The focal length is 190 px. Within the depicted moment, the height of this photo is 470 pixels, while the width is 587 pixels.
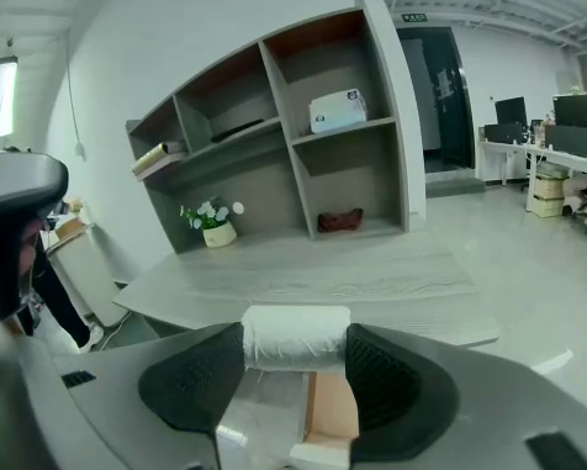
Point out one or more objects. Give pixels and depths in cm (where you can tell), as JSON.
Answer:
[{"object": "white wrapped roll", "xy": [296, 338], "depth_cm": 9.3}, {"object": "open desk drawer", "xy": [333, 408]}, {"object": "cubby shelf", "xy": [278, 133], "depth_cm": 50.4}, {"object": "pale wood-grain desk", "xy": [315, 270], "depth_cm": 37.5}]

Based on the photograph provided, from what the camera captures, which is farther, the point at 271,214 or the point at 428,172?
the point at 428,172

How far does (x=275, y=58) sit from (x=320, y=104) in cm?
18.6

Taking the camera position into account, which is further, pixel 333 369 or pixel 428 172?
pixel 428 172

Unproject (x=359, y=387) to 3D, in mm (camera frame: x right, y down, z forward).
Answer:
(31, 73, 71)

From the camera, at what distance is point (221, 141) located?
1.465ft

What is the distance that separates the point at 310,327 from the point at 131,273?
1.804m

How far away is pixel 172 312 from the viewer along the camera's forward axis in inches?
14.11

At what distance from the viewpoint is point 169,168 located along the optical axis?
1.818 ft

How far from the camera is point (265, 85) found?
1.487 feet

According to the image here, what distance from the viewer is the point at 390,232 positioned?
0.429 metres

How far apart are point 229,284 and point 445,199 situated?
3160 millimetres

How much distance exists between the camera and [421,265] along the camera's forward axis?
290mm

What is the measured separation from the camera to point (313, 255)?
431 millimetres

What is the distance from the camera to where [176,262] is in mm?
644

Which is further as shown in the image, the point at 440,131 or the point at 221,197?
the point at 440,131

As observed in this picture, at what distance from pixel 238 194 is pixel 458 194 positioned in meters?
3.237

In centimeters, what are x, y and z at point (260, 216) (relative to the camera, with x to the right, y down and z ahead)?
(-11.7, -6.6, 65.8)
